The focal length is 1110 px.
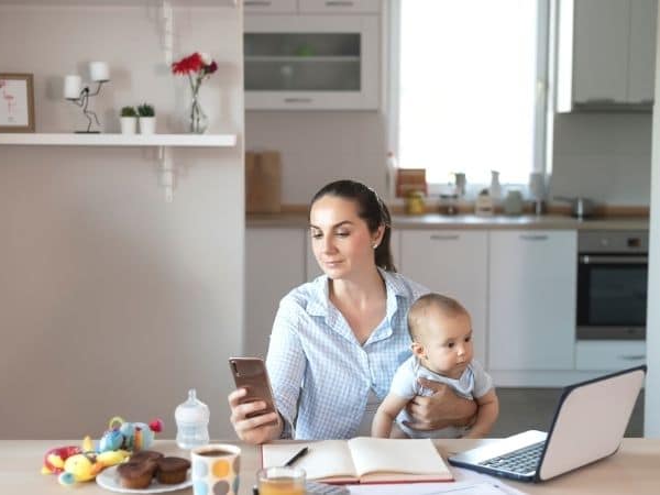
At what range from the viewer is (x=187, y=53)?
140 inches

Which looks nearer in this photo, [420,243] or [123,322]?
[123,322]

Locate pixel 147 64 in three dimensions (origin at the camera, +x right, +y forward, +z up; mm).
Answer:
(-586, 3572, 589)

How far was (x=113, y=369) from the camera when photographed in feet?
12.1

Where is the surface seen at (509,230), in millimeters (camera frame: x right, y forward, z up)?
(896, 5516, 85)

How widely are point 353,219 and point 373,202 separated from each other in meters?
0.08

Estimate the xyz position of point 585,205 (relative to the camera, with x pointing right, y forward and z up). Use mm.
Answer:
(1354, 5855, 224)

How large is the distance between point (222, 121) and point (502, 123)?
2951mm

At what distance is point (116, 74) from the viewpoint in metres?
3.57

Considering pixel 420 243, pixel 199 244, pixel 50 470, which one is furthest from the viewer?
pixel 420 243

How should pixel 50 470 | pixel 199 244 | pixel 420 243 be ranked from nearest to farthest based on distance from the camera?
pixel 50 470 < pixel 199 244 < pixel 420 243

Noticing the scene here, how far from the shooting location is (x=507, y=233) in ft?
18.1

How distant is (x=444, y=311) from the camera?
2271 millimetres

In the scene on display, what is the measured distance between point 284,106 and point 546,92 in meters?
1.48

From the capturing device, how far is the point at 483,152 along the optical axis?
625 cm

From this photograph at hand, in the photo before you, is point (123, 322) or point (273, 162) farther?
point (273, 162)

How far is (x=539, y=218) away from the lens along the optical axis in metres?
5.77

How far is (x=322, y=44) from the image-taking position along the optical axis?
5704mm

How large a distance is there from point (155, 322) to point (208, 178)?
51cm

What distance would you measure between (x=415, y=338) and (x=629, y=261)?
11.2 feet

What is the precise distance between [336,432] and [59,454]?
0.75 meters

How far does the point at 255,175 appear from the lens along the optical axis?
19.2ft
